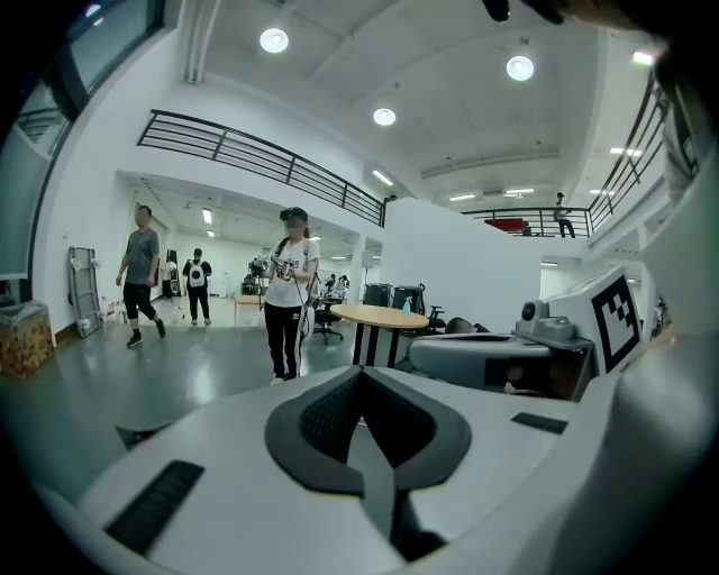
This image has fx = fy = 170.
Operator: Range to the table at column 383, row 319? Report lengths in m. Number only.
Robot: 1.47
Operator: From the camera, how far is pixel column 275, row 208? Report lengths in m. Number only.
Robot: 3.32
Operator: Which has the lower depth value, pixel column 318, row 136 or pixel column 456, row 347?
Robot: pixel column 456, row 347
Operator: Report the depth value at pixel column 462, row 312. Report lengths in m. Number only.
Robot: 3.53
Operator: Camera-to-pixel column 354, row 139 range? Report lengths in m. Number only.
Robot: 3.81
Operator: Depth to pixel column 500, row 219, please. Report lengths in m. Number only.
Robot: 4.44
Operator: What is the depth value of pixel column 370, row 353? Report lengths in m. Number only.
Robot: 1.59
